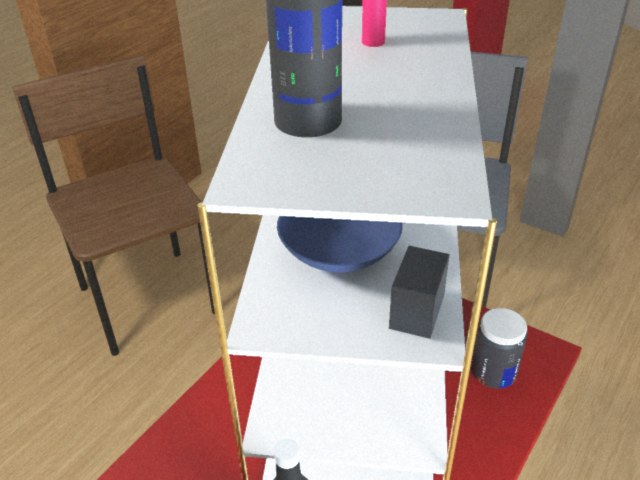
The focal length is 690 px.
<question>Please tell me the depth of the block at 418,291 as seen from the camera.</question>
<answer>approximately 30 inches</answer>
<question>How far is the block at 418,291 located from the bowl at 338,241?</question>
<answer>approximately 8 inches</answer>
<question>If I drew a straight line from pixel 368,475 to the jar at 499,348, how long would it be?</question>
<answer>approximately 12 inches</answer>
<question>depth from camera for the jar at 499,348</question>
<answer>approximately 47 inches</answer>
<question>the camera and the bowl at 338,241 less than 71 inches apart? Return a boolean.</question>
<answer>true</answer>
